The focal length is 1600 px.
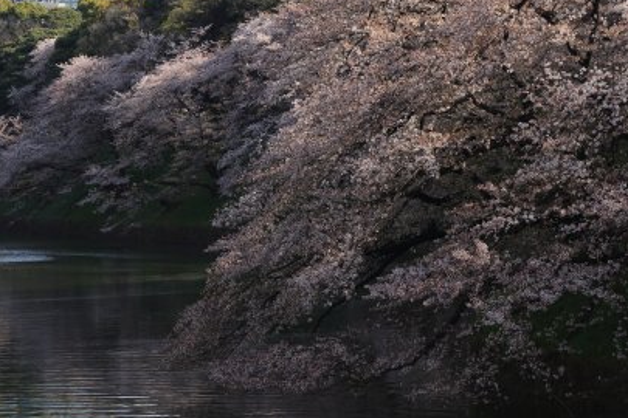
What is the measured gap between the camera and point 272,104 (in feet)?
222

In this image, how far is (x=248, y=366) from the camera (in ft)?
121

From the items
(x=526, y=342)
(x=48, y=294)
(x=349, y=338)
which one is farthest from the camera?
(x=48, y=294)

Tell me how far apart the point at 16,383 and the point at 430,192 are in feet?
37.0

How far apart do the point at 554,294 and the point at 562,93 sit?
13.5 feet

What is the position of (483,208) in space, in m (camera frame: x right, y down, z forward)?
(3.54, -0.02, 33.64)

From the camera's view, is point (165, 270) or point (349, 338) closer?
point (349, 338)

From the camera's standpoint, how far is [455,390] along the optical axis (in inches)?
1310

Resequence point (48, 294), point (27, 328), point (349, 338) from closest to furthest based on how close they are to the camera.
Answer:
point (349, 338), point (27, 328), point (48, 294)

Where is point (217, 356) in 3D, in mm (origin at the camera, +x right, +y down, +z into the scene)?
(-2414, 3720, 40129)

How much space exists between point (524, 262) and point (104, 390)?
10.9 metres

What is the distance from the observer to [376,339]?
130 ft

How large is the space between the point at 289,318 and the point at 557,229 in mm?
6731

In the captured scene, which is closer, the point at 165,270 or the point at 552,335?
the point at 552,335

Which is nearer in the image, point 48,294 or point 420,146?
point 420,146

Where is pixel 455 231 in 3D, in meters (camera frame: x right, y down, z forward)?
(2.97, 0.47, 33.83)

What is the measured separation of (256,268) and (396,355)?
4.30 meters

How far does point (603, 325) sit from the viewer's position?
33.7 metres

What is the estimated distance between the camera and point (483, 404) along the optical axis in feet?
110

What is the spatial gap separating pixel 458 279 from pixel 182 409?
267 inches

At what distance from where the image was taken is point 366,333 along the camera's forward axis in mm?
40764

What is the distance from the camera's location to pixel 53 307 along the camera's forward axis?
5718 cm

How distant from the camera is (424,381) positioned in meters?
35.8
